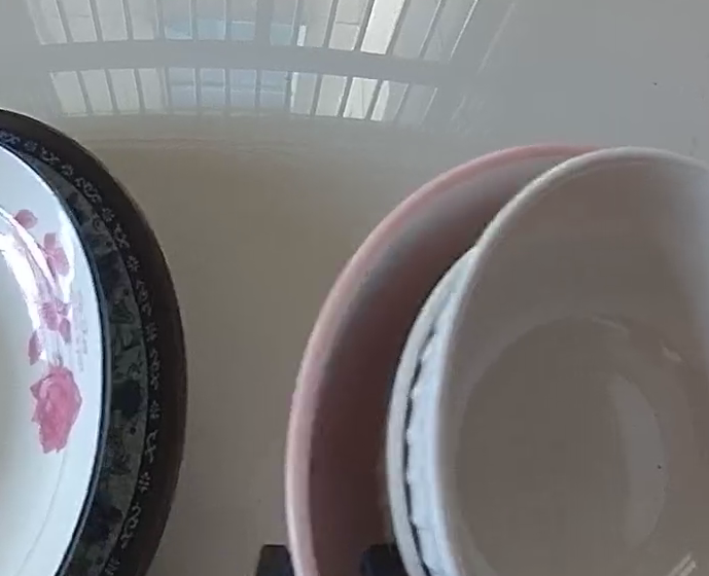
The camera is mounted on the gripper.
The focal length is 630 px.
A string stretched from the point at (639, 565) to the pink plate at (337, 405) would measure 95 mm.
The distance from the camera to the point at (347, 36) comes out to 241 mm.
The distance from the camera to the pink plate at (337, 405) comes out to 120 mm.
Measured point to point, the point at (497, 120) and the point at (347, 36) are 68 mm apart.
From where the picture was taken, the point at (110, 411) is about 133 mm away.
